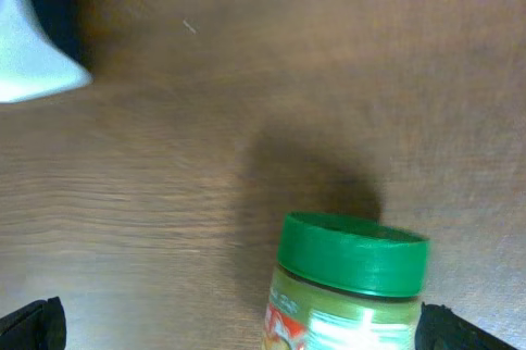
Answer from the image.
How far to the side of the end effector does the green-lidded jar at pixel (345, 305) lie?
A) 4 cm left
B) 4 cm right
B) 4 cm right

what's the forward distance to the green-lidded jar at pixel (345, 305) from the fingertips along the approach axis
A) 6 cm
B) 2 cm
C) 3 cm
C) 3 cm

